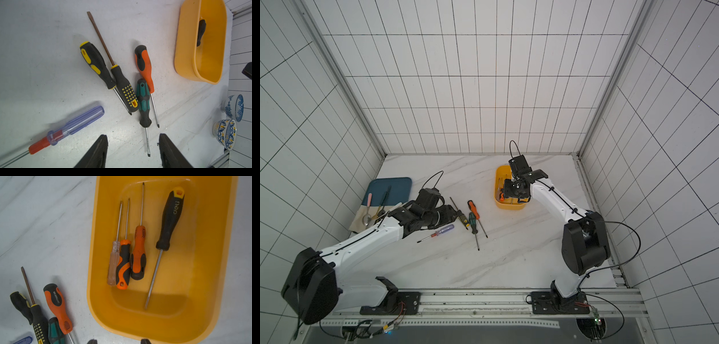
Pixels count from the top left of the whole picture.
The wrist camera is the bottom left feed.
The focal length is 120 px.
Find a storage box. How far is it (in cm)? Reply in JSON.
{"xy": [221, 263], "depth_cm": 12.9}
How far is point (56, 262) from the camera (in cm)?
26.7
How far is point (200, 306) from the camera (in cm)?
16.2
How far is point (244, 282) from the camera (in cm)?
17.7
